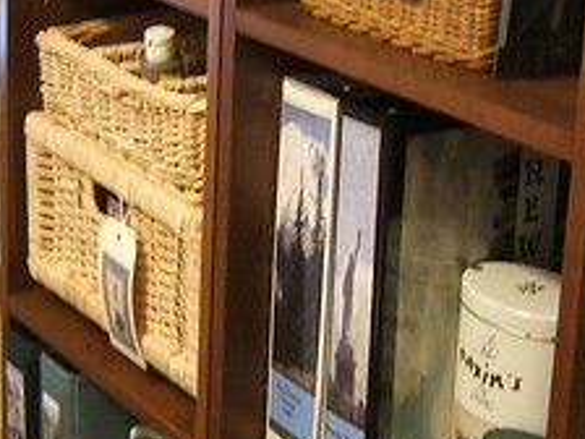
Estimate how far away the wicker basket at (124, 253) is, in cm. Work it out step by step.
Edges: (31, 114), (193, 396)
Real span ≈ 32.6 cm
Span in pixels = √((193 - 31)² + (396 - 114)²) = 325 px
Focal length ≈ 1530 px
Distance from the camera = focal length × real span / span in pixels = 1530 × 32.6 / 325 = 153.5 cm
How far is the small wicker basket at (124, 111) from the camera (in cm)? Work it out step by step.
Edges: (166, 17), (166, 185)
Real span ≈ 16.8 cm
Span in pixels = 185 - 17 = 168 px
Distance from the camera = focal length × real span / span in pixels = 1530 × 16.8 / 168 = 153.0 cm
